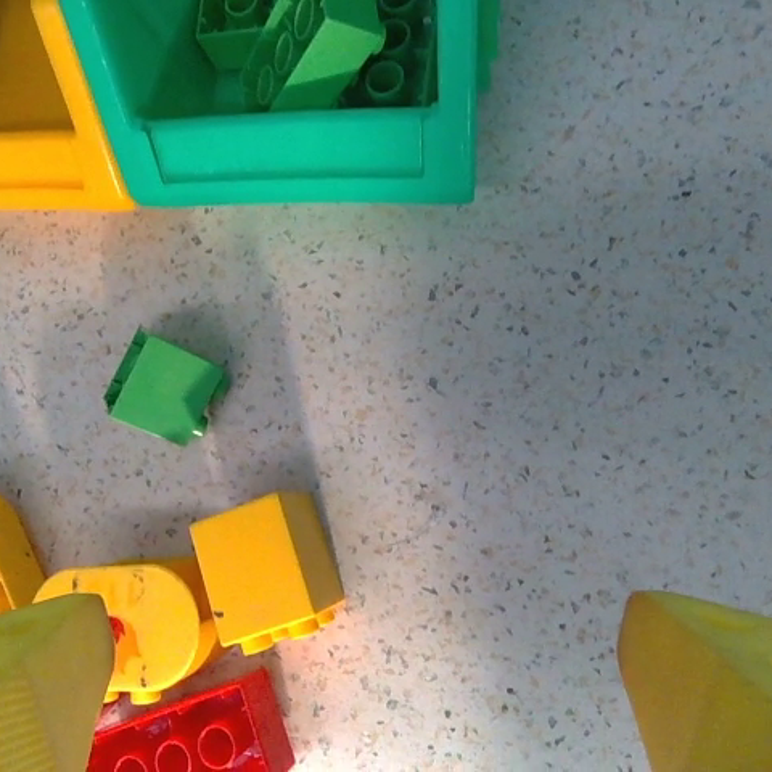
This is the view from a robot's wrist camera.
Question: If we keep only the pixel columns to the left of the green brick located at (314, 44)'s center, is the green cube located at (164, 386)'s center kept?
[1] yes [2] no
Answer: 1

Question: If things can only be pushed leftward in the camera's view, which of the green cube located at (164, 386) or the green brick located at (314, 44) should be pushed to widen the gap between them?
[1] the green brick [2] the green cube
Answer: 2

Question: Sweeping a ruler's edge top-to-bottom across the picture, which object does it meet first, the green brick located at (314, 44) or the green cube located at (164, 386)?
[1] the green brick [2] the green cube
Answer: 1

